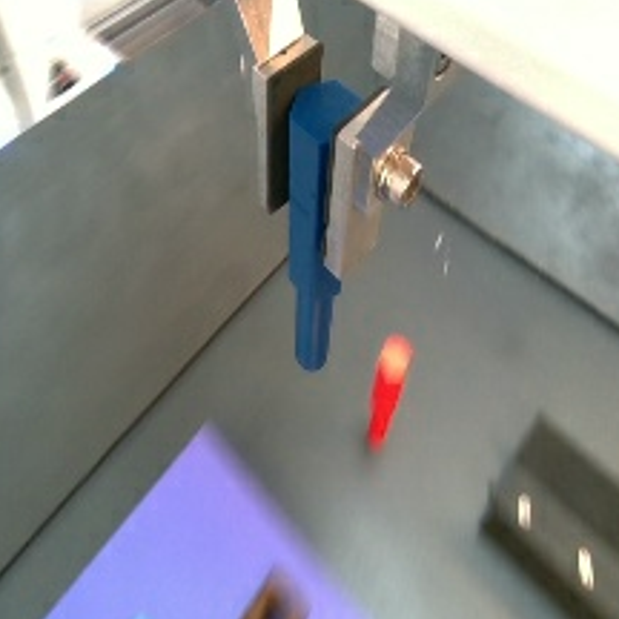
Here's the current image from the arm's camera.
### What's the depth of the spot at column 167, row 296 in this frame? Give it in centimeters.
Roughly 42.6 centimeters from the viewpoint.

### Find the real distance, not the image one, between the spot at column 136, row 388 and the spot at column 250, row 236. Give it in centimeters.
I get 16.6 centimeters.

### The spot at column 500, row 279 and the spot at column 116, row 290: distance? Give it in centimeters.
I'd say 40.3 centimeters.

